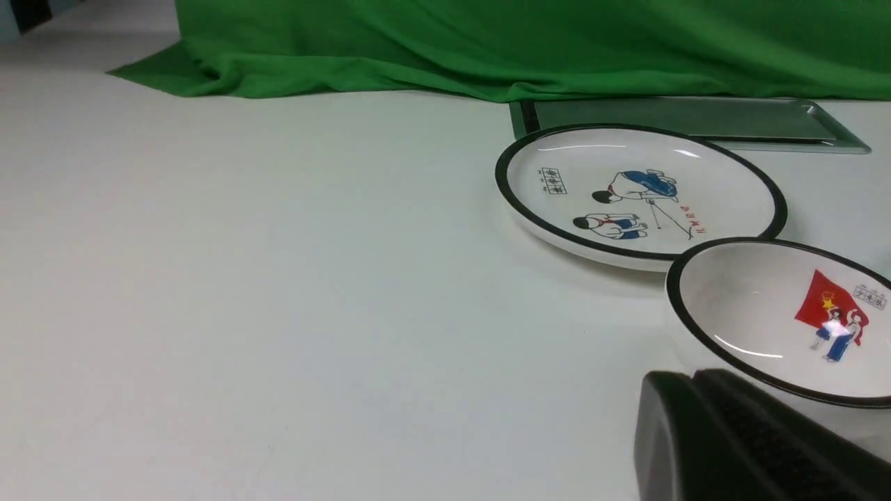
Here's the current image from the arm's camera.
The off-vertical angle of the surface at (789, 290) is 23 degrees.
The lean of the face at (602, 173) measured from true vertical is 89 degrees.
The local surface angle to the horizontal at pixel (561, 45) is 89 degrees.
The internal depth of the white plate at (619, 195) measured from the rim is 0.018 m.
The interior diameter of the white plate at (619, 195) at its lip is 0.178 m.
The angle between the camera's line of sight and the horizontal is 35 degrees.
